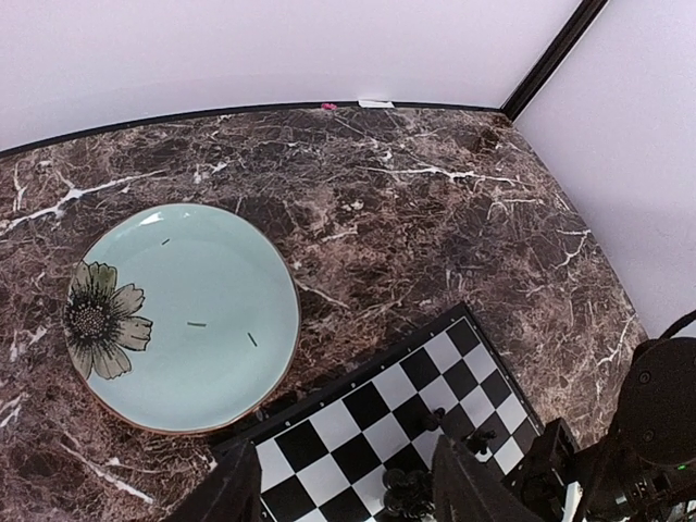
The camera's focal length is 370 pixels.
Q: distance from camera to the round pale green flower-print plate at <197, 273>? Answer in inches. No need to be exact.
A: about 12 in
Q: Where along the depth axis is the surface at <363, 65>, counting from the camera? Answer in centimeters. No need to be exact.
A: about 49 cm
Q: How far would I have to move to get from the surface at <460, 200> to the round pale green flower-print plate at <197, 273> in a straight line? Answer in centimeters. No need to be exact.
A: about 35 cm
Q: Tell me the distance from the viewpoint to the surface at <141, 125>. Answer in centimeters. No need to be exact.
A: about 38 cm
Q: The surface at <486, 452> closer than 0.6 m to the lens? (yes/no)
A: yes
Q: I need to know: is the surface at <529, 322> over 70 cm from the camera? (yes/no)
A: no
